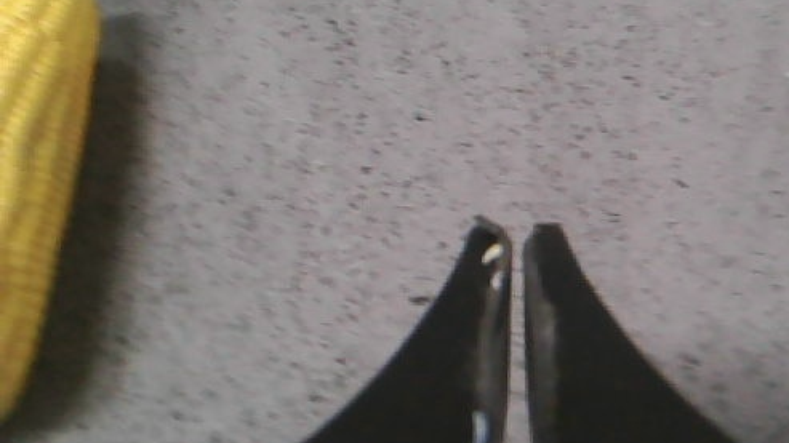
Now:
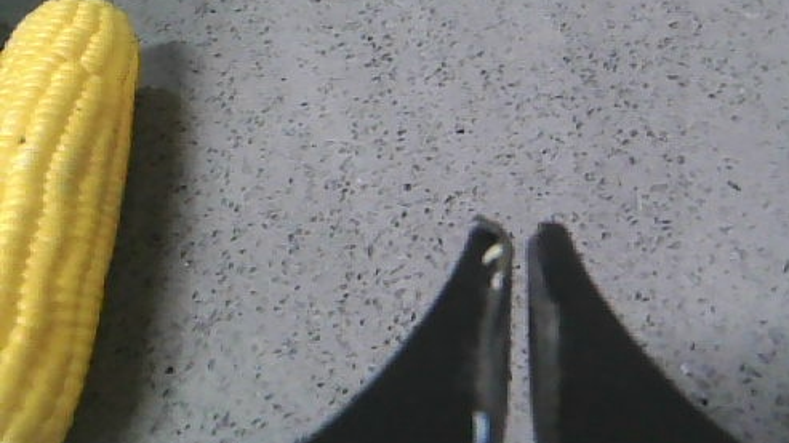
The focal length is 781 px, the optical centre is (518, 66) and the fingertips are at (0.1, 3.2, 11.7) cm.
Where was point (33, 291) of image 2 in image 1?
out of view
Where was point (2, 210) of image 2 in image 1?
out of view
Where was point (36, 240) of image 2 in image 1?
out of view
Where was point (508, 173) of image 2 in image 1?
[465, 161]
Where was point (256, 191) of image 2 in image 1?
[214, 167]
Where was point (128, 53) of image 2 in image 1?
[90, 22]
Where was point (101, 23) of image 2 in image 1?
out of view
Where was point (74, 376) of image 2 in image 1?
[26, 341]
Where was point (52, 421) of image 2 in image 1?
[3, 384]
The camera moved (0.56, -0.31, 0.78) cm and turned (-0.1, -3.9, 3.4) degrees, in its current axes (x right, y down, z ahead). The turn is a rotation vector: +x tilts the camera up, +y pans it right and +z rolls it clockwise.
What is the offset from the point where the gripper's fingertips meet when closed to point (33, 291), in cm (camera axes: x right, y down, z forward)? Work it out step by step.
Same point in image 1: out of view, so can't triangulate
Depth ≈ 20.4 cm
Right of the camera ≈ -12.5 cm
Down from the camera ≈ 5.8 cm
Offset = (right, down, depth) − fingertips = (-12.5, 5.8, 20.4) − (0.1, 3.2, 11.7) = (-12.6, 2.6, 8.7) cm
Would closing now pinch that exact spot? no
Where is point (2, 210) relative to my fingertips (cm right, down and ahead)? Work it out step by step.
Same point in image 1: out of view, so can't triangulate
Depth ≈ 21.2 cm
Right of the camera ≈ -13.8 cm
Down from the camera ≈ 3.9 cm
Offset = (right, down, depth) − fingertips = (-13.8, 3.9, 21.2) − (0.1, 3.2, 11.7) = (-13.9, 0.7, 9.5) cm
Would closing now pinch that exact spot? no
